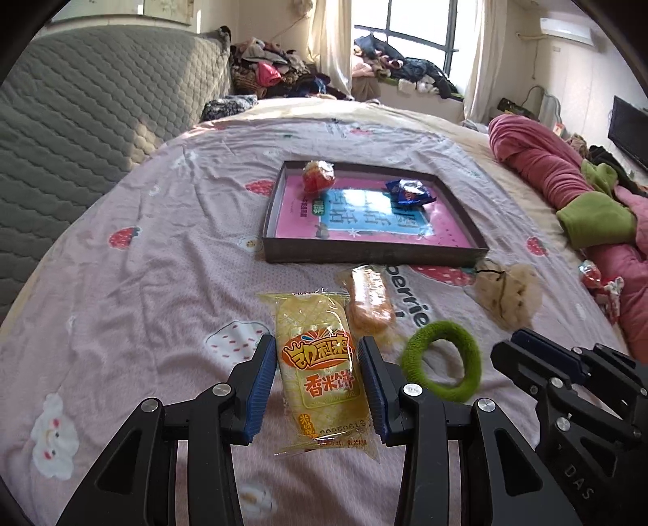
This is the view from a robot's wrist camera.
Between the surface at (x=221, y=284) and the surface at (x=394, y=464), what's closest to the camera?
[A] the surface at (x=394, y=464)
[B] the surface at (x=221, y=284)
[A]
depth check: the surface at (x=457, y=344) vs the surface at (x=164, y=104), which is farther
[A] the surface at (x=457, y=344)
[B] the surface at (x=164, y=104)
[B]
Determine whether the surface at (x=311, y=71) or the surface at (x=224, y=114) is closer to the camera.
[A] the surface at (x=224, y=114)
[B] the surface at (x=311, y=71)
[A]
